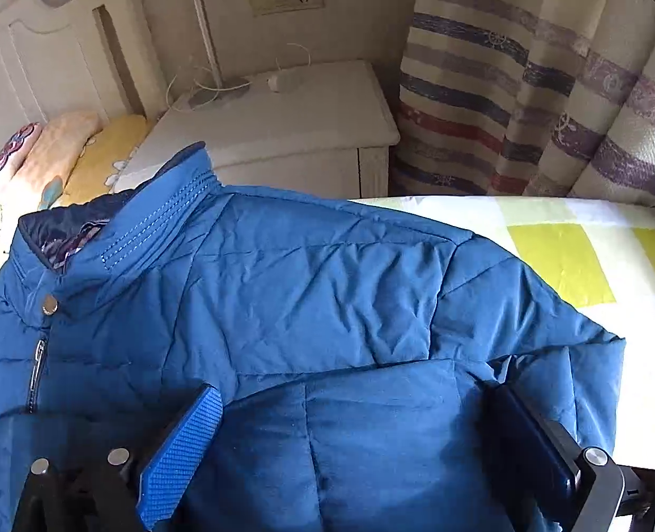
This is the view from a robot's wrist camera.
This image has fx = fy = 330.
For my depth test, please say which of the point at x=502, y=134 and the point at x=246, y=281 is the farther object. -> the point at x=502, y=134
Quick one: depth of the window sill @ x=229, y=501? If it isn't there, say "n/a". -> n/a
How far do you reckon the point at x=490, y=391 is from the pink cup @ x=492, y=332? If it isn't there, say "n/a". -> n/a
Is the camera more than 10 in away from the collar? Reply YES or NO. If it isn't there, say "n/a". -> NO
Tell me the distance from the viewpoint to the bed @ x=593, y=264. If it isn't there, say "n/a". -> about 5.6 in
